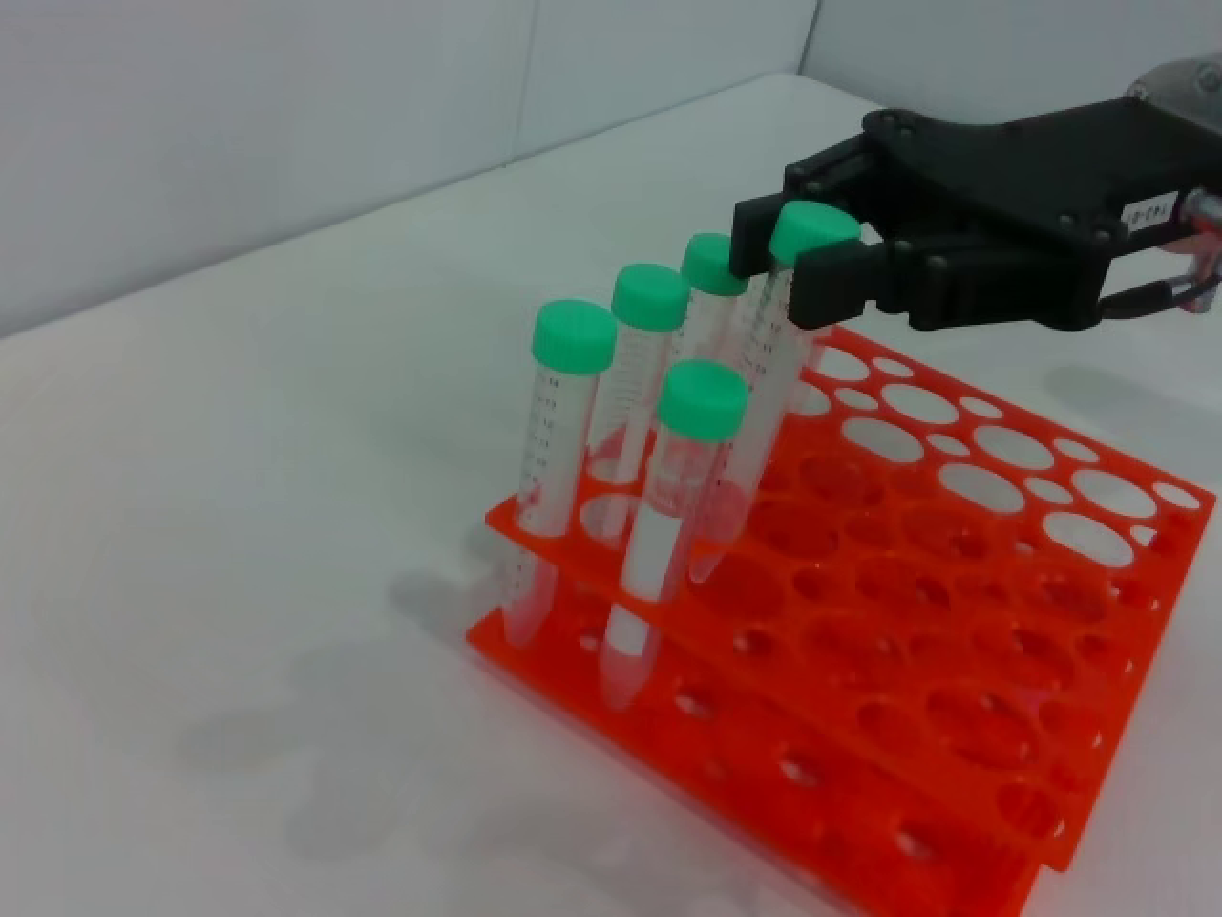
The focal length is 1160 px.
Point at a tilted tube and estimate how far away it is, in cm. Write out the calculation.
Location: (808, 230)
Opposite edges: (709, 539), (826, 205)
Size in pixels = sqrt((826 - 709)^2 + (539 - 205)^2) = 354 px
Physical size ≈ 9.9 cm
Depth = focal length * physical size / size in pixels = 1160 * 9.9 / 354 = 32.4 cm
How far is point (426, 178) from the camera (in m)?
0.620
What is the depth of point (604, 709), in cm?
33.5
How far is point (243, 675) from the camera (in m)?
0.330
